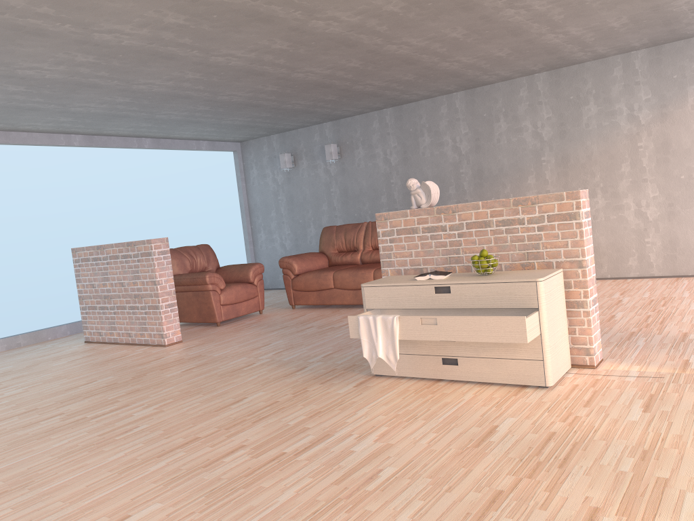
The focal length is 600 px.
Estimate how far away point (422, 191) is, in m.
4.107
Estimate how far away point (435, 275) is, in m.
3.760
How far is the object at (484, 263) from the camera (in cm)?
363.8
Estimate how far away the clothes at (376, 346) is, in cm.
361.1
